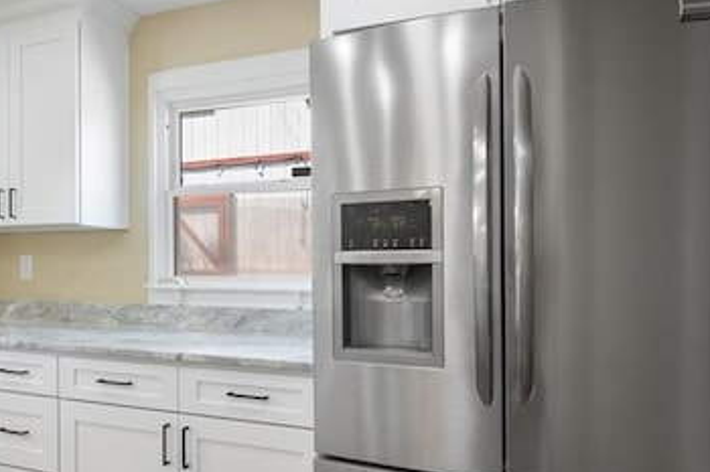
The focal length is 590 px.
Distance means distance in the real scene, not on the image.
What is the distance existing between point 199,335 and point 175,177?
0.82 metres

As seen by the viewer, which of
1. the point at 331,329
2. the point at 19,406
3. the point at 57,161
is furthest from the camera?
the point at 57,161

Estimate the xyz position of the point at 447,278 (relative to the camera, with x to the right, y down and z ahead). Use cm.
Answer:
(22, 11, 144)

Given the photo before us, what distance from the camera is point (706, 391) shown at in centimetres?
128

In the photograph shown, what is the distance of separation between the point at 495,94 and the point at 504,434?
0.79 m

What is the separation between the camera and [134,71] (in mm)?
2948

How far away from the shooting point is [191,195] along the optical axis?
283 cm

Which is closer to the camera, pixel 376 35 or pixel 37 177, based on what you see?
pixel 376 35

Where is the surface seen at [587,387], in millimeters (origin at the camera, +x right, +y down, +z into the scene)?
(509, 342, 1334)

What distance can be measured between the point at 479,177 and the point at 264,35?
1.66 m

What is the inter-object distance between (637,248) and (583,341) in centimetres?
23

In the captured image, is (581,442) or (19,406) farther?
(19,406)

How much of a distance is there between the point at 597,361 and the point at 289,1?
2.05 metres

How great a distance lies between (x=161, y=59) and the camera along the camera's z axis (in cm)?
290

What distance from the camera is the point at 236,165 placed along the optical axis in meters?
2.79

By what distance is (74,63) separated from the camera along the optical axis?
2.65 metres

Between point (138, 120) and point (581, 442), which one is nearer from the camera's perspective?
point (581, 442)

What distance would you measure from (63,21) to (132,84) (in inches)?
15.9

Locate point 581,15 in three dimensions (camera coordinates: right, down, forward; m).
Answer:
(0.48, -0.47, 1.40)

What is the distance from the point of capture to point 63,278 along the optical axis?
298cm

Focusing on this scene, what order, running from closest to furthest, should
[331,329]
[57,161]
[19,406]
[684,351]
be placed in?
1. [684,351]
2. [331,329]
3. [19,406]
4. [57,161]

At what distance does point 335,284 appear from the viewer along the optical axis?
1.55 metres

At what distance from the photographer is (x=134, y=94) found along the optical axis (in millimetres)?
2935
